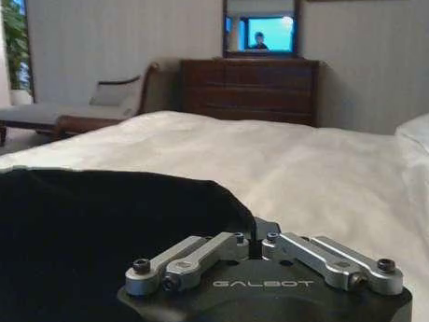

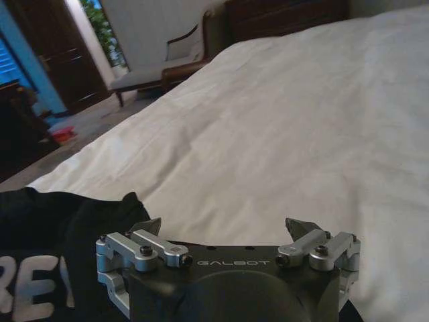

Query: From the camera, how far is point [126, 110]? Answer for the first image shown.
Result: It's roughly 10.2 ft from the lens.
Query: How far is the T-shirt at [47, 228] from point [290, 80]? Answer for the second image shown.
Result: Estimated: 1.9 ft.
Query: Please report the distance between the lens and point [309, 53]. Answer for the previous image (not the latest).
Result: Depth: 9.9 ft.
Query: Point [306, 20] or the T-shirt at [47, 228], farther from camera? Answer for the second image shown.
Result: My answer is point [306, 20].
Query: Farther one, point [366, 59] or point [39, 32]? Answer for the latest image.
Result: Farther: point [39, 32]
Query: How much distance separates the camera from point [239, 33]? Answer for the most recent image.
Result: It's about 9.0 ft away.
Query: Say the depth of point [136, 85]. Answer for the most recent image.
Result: Estimated at 11.3 ft.
